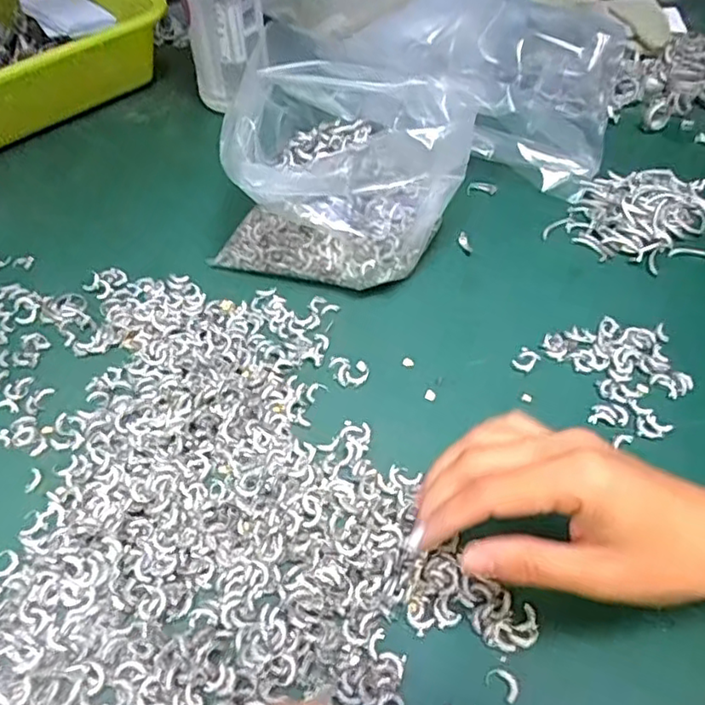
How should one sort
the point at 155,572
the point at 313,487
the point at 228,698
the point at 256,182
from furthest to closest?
1. the point at 256,182
2. the point at 313,487
3. the point at 155,572
4. the point at 228,698

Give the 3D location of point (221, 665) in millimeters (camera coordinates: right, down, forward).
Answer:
(-59, 142, 291)

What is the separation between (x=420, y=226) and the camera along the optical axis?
43.8 cm

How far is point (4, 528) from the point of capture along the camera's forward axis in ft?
1.11

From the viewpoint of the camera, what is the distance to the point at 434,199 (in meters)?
0.43

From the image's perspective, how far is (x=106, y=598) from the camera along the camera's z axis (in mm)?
308

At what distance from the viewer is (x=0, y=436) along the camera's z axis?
374 mm

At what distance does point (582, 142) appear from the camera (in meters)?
0.50

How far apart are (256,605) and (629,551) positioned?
0.565 feet

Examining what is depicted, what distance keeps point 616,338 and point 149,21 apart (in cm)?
46.7

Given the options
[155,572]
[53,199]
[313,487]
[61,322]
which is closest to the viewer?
[155,572]

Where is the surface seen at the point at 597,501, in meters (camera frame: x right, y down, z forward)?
(0.092, 0.056, 0.242)

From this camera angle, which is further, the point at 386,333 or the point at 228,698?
the point at 386,333

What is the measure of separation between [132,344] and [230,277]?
0.08 metres

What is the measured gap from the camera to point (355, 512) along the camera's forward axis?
0.34 meters

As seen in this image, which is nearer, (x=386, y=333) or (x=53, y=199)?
(x=386, y=333)

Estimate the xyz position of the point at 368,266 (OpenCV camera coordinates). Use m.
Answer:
(0.011, -0.058, 0.429)

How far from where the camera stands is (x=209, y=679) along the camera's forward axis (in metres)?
0.29

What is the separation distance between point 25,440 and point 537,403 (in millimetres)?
301

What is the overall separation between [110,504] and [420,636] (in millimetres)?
174

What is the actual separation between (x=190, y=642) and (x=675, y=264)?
0.39m

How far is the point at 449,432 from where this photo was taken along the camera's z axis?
1.215ft

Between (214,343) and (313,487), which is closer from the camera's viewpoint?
(313,487)
